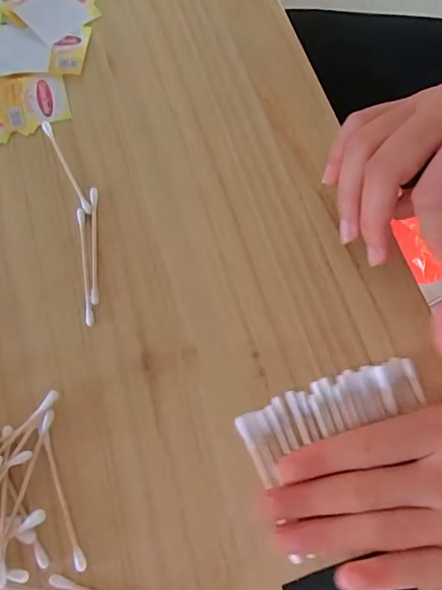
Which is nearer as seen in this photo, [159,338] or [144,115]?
[159,338]

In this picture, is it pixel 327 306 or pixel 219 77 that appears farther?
pixel 219 77

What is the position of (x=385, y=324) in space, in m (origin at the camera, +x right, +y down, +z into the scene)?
(0.089, 0.016, 0.239)

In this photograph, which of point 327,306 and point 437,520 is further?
point 327,306

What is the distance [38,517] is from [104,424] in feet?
0.164

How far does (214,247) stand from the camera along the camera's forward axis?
253mm

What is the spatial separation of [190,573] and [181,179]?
211mm

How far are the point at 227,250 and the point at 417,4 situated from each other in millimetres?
1248

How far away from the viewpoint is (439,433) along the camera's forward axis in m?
0.202

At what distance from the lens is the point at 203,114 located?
0.283 m

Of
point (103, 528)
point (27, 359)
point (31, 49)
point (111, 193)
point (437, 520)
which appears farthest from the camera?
point (31, 49)

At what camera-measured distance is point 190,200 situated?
26.3 cm

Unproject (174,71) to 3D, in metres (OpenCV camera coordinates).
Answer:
(-0.031, -0.149, 0.293)

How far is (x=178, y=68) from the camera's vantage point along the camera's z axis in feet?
0.964

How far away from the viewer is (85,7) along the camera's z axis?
1.017ft

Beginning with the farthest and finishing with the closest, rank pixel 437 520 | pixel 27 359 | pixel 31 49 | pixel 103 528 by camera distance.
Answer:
pixel 31 49 > pixel 27 359 > pixel 103 528 > pixel 437 520

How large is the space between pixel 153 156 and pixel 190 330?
0.114 metres

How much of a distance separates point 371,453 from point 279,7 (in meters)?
0.293

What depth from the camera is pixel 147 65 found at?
29.4 centimetres

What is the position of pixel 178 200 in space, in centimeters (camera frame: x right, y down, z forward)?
(-2.6, -5.7, 26.3)

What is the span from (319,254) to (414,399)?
0.301 ft

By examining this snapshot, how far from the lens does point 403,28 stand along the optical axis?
1.083 ft

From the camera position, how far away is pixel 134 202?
0.263 metres
